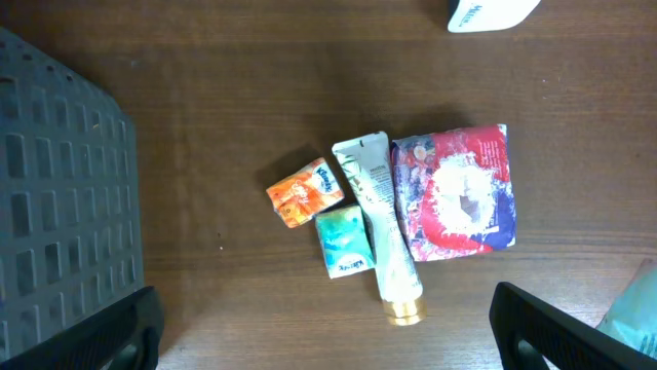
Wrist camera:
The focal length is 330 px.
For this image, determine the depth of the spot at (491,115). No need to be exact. approx. 40 centimetres
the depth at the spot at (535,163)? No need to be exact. approx. 41 centimetres
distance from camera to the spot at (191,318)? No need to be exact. approx. 40 centimetres
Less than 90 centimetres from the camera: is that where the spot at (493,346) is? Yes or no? yes
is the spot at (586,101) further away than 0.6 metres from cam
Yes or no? no
